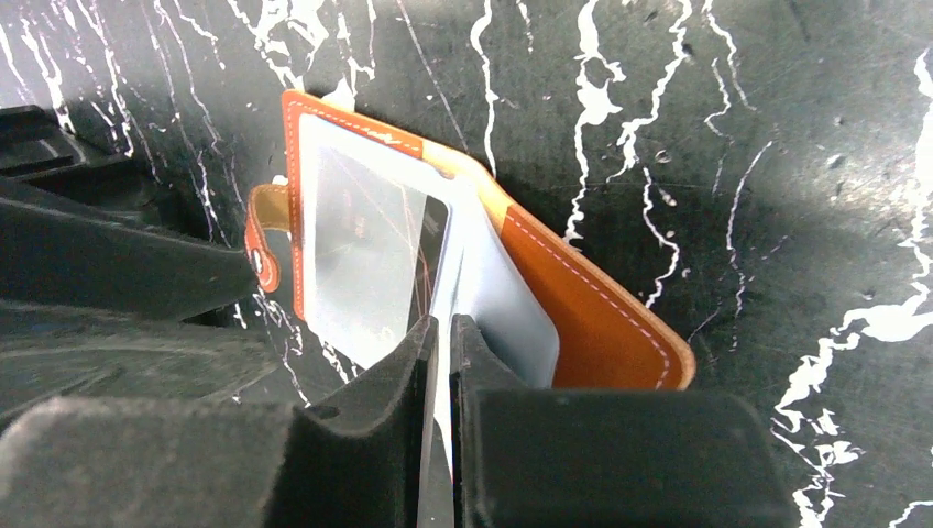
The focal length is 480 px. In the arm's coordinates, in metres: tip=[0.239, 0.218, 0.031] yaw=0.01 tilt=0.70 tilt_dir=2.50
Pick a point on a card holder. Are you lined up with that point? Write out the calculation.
Card holder: at (623, 352)
Where the gripper would land if lowered vertically: (474, 298)
Gap right in the picture ≈ 0.056 m
Gap up in the picture ≈ 0.014 m, after correcting for the viewing angle (in raw pixels, the point is below the landing spot)
Picture right, in the arm's axes = (cos(yaw), sin(yaw)) = (cos(0.01), sin(0.01)) = (1.000, 0.010)
Picture up, in the arm's axes = (-sin(yaw), cos(yaw)) = (-0.010, 1.000)
Move = gap right × picture right + gap up × picture up = 0.056 × (1.000, 0.010) + 0.014 × (-0.010, 1.000) = (0.056, 0.015) m
New position = tip + move = (0.239, 0.218) + (0.056, 0.015) = (0.295, 0.233) m
Length of the move = √(0.056² + 0.015²) = 0.058 m
Lined up (within 0.02 m)? 0.058 ≥ 0.02, so no
